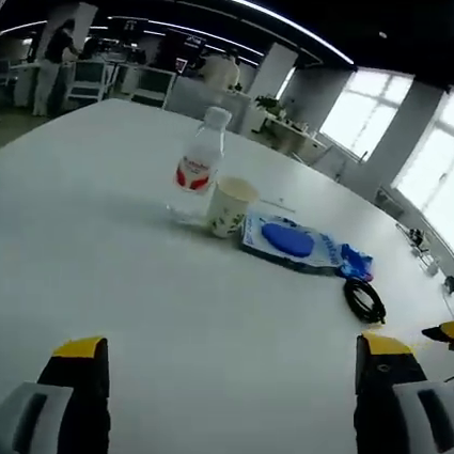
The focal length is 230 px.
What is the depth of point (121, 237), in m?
0.269
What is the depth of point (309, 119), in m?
4.411
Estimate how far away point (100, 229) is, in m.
0.263
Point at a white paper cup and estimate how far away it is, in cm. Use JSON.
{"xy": [233, 192], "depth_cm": 32.0}
